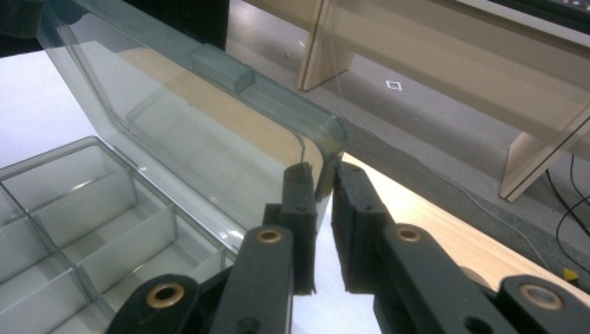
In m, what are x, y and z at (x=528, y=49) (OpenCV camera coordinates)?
(0.880, -0.444, 1.133)

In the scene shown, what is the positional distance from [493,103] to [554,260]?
0.682 meters

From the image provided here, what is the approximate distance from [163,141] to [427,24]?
139.0 cm

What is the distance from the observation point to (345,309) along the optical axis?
0.717ft

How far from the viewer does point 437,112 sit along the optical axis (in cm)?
196.0

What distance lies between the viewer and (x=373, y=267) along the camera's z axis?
0.078 meters

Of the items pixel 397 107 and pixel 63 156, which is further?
pixel 397 107

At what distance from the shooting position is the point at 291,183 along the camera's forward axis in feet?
0.296

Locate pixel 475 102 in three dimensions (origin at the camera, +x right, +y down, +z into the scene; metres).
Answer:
(0.802, -0.287, 1.337)

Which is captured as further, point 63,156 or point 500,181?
point 500,181

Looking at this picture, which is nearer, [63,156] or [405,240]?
[405,240]

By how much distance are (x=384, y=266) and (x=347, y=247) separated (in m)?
0.015

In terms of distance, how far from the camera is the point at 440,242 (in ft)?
1.006

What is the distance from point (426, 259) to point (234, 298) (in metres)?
0.038

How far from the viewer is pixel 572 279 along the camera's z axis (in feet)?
3.750

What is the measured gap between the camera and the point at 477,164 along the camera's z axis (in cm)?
159.8

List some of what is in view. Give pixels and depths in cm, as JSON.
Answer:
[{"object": "tray", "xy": [77, 209], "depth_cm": 20.0}, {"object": "lid", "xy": [194, 118], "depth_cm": 16.0}]

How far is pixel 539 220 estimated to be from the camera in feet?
4.468
